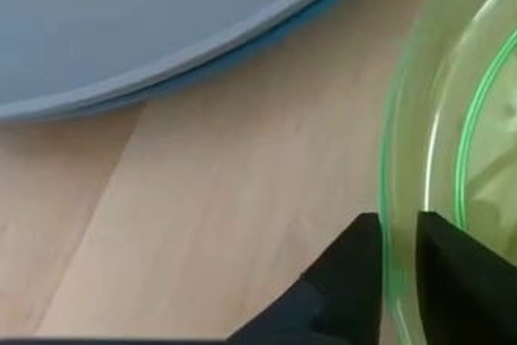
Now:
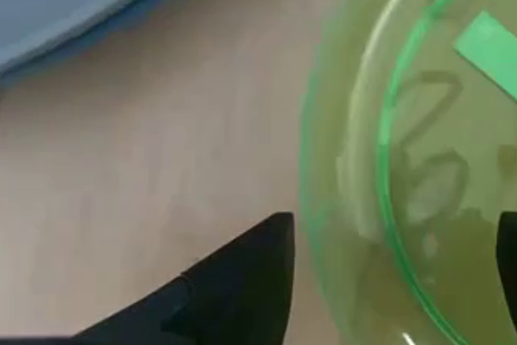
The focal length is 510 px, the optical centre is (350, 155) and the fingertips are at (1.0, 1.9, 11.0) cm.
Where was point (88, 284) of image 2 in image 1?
[195, 300]
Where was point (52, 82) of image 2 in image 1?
[185, 101]
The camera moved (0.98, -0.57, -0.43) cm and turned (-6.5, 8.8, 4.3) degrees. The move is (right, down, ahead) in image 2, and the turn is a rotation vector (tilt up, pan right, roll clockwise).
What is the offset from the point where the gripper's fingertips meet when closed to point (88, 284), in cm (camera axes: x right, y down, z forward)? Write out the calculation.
Match in image 1: (195, 300)
Lens distortion: small, but there's too little parallax to triangulate reliably
Depth by eye ≈ 11.5 cm
Right of the camera = (x - centre x) × depth / focal length = (88 - 350) × 11.5 / 510 = -5.9 cm
Down from the camera = (y - centre y) × depth / focal length = (284 - 155) × 11.5 / 510 = 2.9 cm
From the fingertips = (right, down, depth) - fingertips = (-5.9, 2.9, 11.5) - (1.0, 1.9, 11.0) = (-6.9, 1.0, 0.5) cm
Between the fingers? no
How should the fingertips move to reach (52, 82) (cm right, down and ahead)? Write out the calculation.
Match in image 1: (185, 101)
Lens distortion: small
Corrected for the turn = (185, 101) rotated by (6.5, -8.8, -4.3) degrees = (83, 53)
Parallax in x = 83 - 52 = 31 px
Pixels from centre = 83 - 350 = -267 px
Depth = (focal length × move right - pixels from centre × move ahead) / parallax = (510 × 0.98 - (-267) × (-0.43)) / 31 = (499.8 - 114.81) / 31 = 384.99 / 31 = 12.4 cm
Right of the camera = (x - centre x) × depth / focal length = (52 - 350) × 12.4 / 510 = -7.2 cm
Down from the camera = (y - centre y) × depth / focal length = (82 - 155) × 12.4 / 510 = -1.8 cm
From the fingertips = (right, down, depth) - fingertips = (-7.2, -1.8, 12.4) - (1.0, 1.9, 11.0) = (-8.2, -3.7, 1.4) cm
Between the fingers? no
